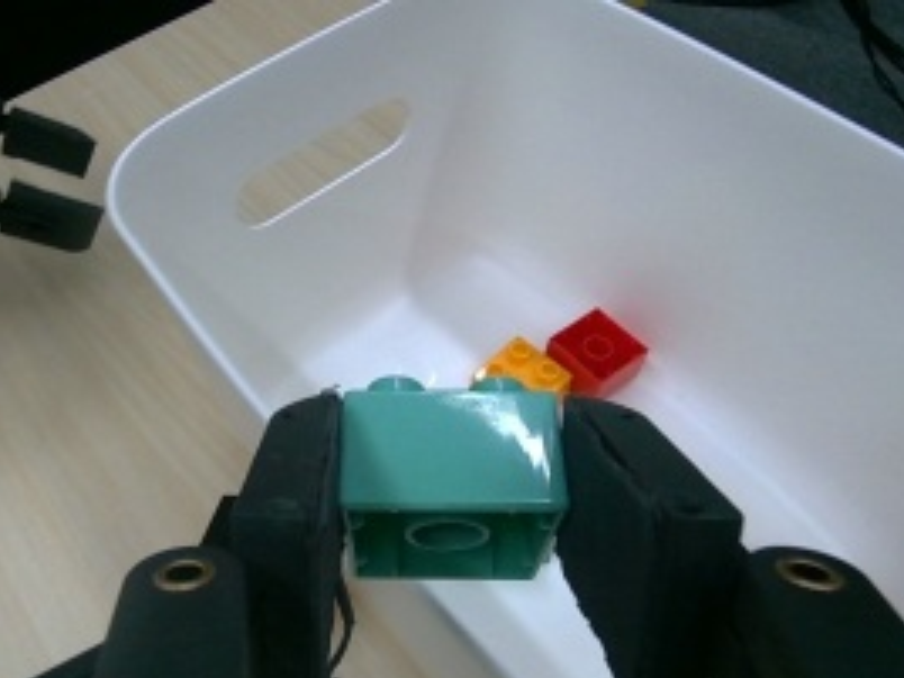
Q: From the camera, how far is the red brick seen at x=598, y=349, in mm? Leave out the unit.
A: 323
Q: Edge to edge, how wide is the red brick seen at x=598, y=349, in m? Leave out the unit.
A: 0.034
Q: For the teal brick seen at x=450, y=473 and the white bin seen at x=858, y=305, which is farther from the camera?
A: white bin
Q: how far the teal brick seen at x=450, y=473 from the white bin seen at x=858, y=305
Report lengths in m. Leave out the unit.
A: 0.207
